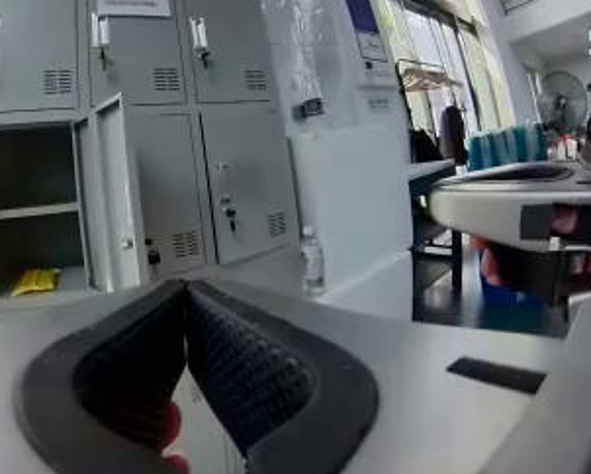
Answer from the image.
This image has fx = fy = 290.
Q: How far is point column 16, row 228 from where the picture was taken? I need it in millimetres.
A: 745 millimetres
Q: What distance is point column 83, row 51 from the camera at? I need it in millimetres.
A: 485 millimetres
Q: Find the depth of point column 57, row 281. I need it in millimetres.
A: 637 millimetres
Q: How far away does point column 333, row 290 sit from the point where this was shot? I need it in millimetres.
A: 1025 millimetres
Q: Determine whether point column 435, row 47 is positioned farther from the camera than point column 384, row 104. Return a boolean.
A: true
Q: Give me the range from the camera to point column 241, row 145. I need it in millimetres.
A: 811 millimetres
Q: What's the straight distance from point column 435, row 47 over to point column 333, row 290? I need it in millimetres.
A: 3590 millimetres
